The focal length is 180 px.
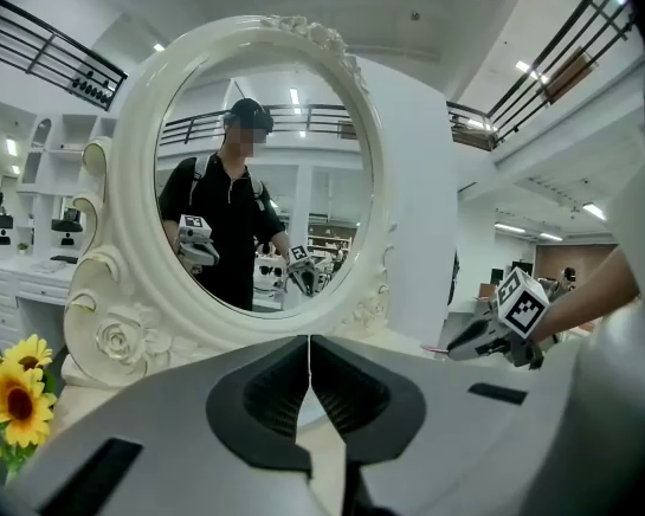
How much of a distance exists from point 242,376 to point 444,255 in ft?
2.828

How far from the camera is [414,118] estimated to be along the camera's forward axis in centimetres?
66.7

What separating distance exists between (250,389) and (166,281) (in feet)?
0.605

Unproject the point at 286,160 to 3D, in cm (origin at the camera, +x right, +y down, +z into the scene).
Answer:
(-56.8, -161.3, 266.9)

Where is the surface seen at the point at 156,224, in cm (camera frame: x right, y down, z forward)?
(-18.6, -3.7, 15.2)

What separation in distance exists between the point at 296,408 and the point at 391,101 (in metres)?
1.059

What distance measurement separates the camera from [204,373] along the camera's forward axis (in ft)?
0.200

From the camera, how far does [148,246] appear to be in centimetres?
14.4

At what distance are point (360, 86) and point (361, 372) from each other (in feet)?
1.804

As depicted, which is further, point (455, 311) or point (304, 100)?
point (455, 311)

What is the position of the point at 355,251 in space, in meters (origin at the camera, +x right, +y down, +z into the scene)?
(0.082, -0.016, 0.443)

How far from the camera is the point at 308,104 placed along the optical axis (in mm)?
2617

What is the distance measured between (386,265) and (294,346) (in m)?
0.439

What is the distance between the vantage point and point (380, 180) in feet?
1.401

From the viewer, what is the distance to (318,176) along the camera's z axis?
9.109 ft

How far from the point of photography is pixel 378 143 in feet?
1.321

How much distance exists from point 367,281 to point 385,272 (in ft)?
0.259

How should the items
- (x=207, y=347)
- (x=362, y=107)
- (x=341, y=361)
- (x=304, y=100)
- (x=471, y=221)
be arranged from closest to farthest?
(x=341, y=361)
(x=207, y=347)
(x=362, y=107)
(x=304, y=100)
(x=471, y=221)

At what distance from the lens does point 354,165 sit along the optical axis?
8.752 ft

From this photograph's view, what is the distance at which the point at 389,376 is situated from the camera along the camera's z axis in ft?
0.210

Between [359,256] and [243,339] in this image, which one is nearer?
[243,339]

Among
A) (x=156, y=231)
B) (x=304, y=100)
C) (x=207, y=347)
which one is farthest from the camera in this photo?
(x=304, y=100)

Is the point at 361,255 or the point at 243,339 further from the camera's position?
the point at 361,255
